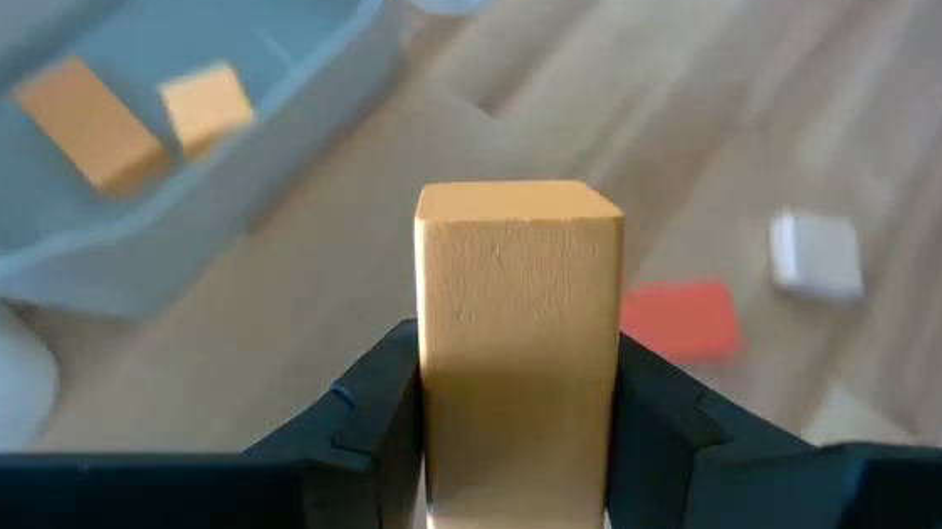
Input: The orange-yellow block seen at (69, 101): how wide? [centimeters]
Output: ~2.9 cm
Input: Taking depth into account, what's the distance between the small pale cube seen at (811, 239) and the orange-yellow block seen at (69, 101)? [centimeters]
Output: ~31.1 cm
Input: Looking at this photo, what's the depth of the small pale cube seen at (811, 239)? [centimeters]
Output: ~22.3 cm
